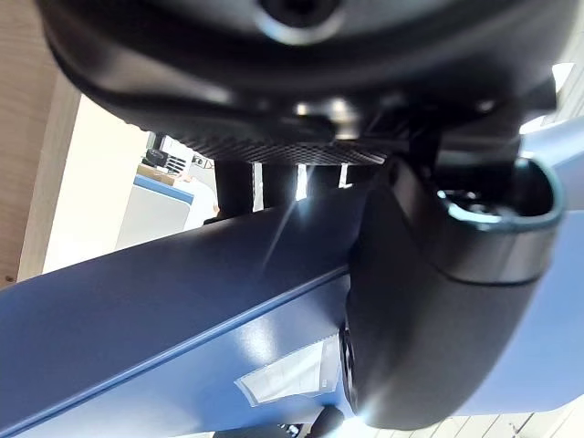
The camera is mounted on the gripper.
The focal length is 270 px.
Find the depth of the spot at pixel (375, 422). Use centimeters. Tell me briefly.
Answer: 7.5 cm, roughly.
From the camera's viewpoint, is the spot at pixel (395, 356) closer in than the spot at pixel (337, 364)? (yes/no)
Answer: Yes
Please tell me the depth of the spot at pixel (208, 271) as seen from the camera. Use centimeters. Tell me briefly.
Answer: 8.5 cm or so.
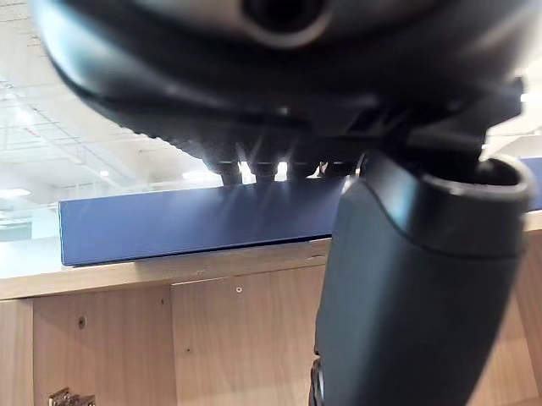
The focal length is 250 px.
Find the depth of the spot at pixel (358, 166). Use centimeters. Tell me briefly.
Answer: 7.0 cm, roughly.
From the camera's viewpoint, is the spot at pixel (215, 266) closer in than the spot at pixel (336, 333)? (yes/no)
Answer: No
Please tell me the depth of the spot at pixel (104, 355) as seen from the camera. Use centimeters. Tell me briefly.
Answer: 24.3 cm or so.
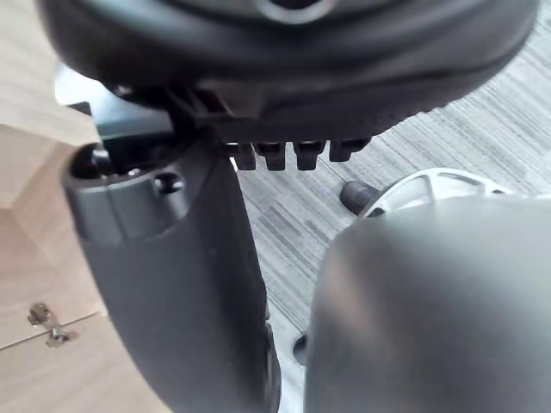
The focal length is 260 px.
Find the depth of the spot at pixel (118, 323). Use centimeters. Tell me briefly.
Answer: 6.0 cm, roughly.
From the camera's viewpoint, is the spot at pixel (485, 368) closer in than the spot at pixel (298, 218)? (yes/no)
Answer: Yes
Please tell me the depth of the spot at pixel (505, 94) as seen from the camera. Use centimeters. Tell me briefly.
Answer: 52.6 cm or so.
